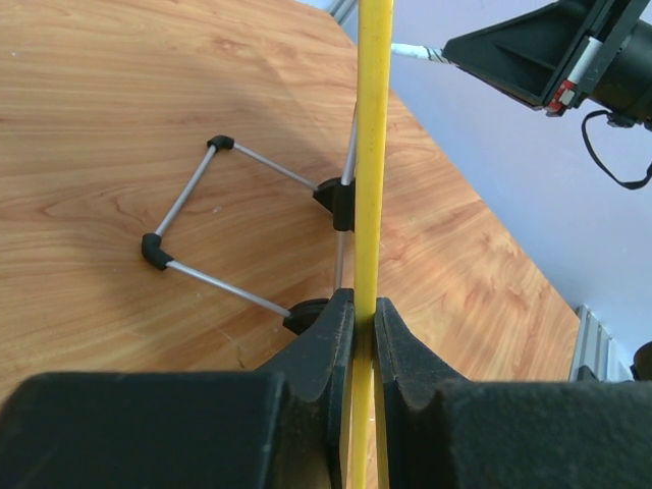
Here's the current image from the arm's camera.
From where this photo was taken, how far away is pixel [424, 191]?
Roughly 0.599m from the viewpoint.

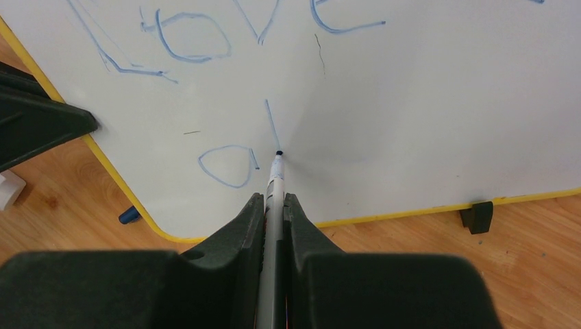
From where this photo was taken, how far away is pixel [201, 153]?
Roughly 0.194m from the viewpoint.

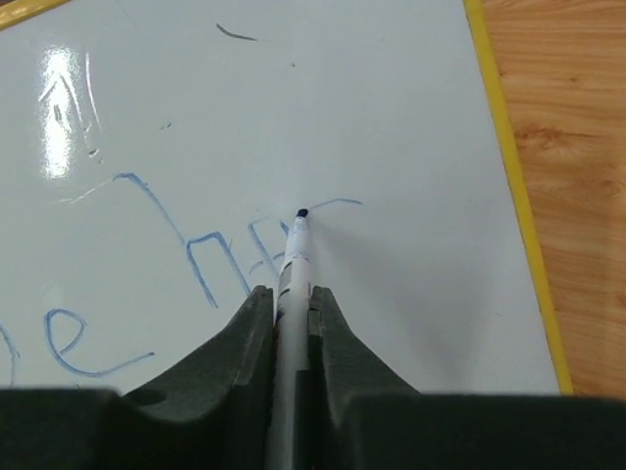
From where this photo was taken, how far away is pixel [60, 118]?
Roughly 0.178m from the viewpoint.

